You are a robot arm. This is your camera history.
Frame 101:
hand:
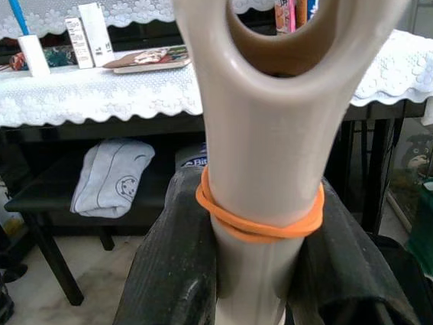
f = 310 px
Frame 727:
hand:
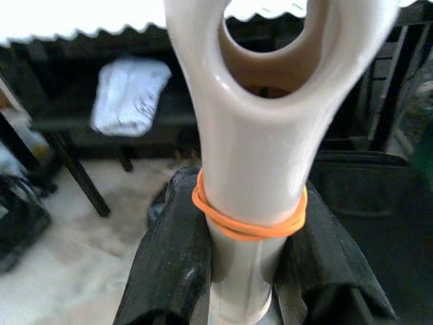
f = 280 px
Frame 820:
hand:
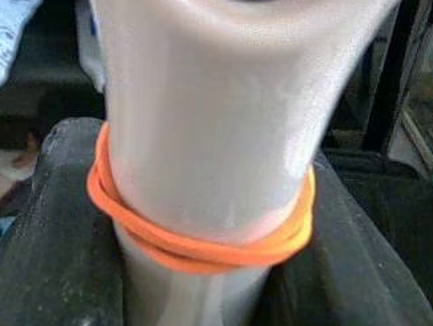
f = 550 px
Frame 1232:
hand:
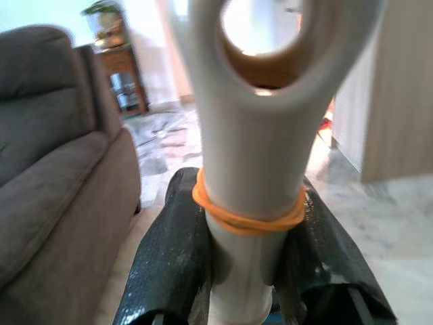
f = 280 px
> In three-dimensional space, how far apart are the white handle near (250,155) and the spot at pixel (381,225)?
117 cm.
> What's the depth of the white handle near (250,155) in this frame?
6 cm.
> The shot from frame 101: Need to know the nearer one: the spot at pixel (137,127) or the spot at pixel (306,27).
The spot at pixel (306,27).
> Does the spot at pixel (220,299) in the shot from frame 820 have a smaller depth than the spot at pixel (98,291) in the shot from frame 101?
Yes.
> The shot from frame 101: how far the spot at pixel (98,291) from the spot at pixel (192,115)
73 cm.
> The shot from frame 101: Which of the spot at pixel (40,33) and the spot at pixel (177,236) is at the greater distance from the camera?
The spot at pixel (40,33).
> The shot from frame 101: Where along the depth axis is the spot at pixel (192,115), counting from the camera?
68 cm.
